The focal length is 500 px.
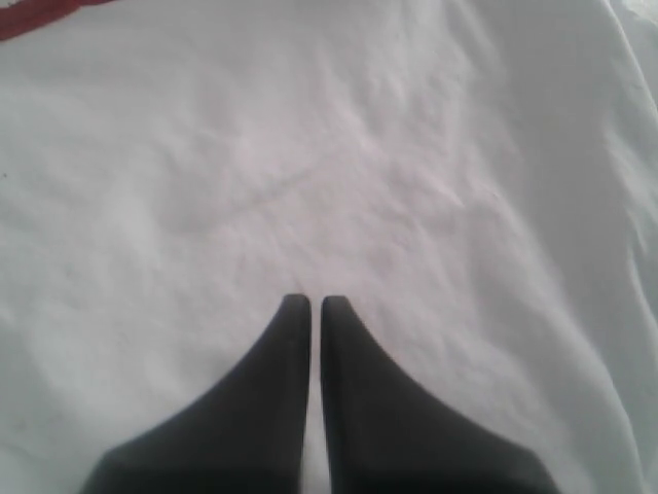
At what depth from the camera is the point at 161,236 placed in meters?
0.181

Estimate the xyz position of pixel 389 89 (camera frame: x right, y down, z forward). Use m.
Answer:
(0.027, -0.060, 0.224)

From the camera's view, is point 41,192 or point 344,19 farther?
point 344,19

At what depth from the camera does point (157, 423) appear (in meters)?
0.170

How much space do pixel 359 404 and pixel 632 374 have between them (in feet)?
0.730

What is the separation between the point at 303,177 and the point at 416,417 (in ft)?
0.474

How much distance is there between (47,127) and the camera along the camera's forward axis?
0.573 feet

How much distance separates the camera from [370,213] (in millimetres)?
210

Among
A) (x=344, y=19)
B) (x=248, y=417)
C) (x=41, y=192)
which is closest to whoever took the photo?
(x=248, y=417)

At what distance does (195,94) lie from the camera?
0.194 meters

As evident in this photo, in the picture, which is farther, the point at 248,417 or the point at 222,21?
the point at 222,21

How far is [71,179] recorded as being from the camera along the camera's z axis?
0.571ft

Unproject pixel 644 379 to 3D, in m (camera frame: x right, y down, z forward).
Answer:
(0.149, 0.073, 0.240)

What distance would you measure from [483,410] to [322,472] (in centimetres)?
7.2

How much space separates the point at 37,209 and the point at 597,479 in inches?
9.76

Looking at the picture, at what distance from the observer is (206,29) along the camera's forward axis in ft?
0.659

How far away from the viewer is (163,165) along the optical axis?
0.185 meters

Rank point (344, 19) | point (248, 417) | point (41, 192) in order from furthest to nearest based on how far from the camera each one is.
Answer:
point (344, 19), point (41, 192), point (248, 417)

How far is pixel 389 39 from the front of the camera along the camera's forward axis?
228 mm

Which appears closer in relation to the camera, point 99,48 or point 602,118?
point 99,48

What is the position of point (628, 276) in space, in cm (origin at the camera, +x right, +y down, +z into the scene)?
(14.9, 2.6, 25.2)

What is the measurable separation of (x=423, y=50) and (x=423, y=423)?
7.89 inches

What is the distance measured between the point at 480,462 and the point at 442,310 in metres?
0.162
